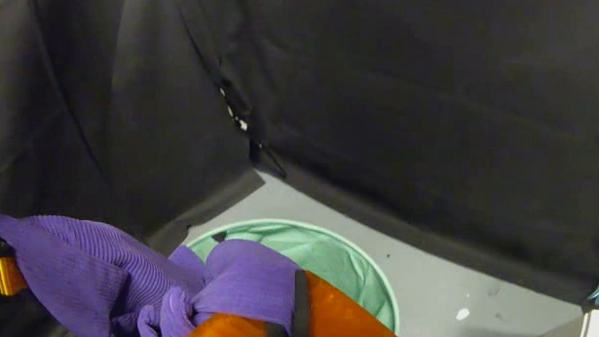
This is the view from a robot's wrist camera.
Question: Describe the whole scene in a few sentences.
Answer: Orange gripper fingers with black bands hold a bunched-up piece of purple fabric above a round, light green container. The container sits on a pale grey floor, with dark fabric hanging around the area.

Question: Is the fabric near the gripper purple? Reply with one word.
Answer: Yes

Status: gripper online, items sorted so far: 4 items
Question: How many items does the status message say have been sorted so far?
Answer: The status message says 4 items have been sorted so far.

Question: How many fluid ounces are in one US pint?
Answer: 16 US fluid ounces

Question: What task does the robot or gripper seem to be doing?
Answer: It seems to be putting a purple cloth or garment into a round green bin or basket.

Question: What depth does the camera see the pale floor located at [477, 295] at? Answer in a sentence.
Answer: Looking through the camera, the pale floor located at [477, 295] is about 727 millimetres away.

